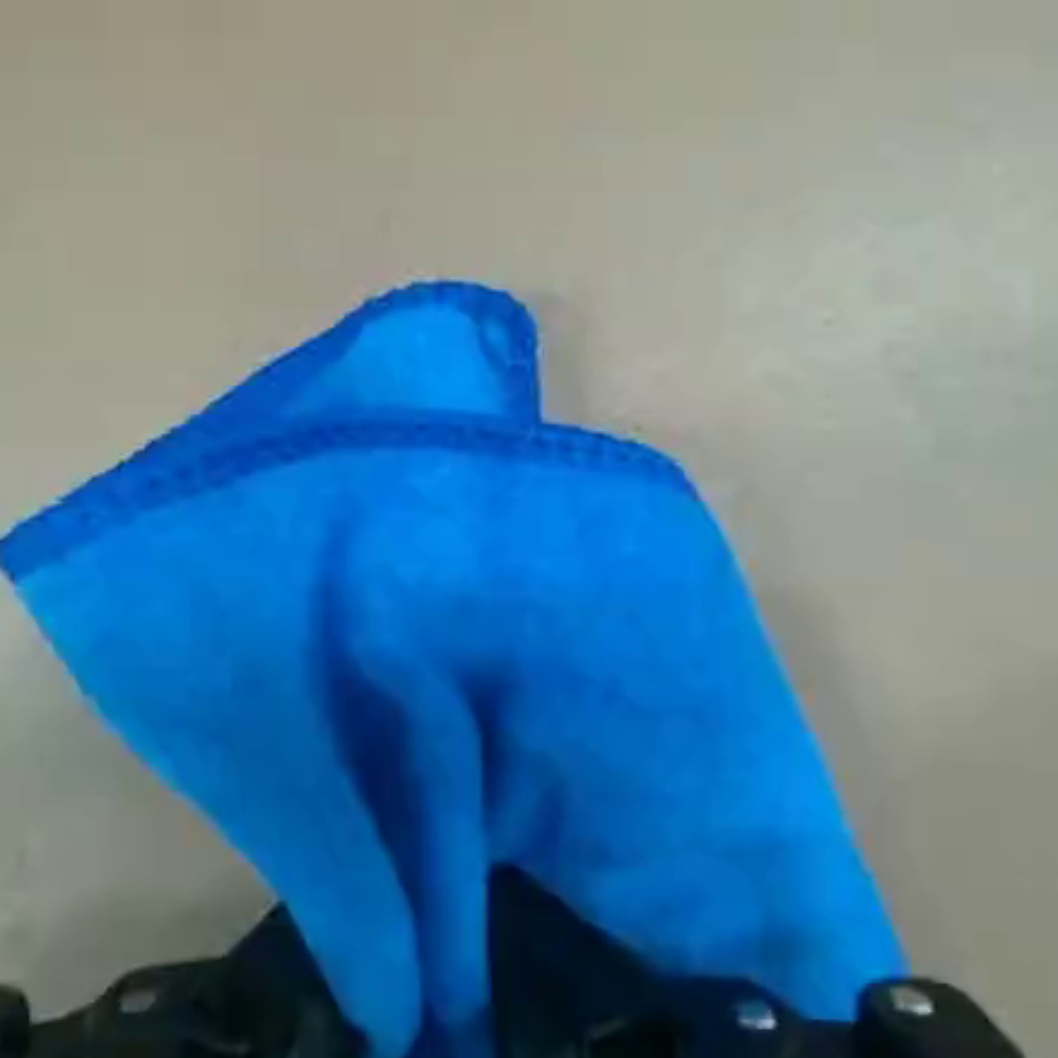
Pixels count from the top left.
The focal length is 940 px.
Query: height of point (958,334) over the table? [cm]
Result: 0.0cm.
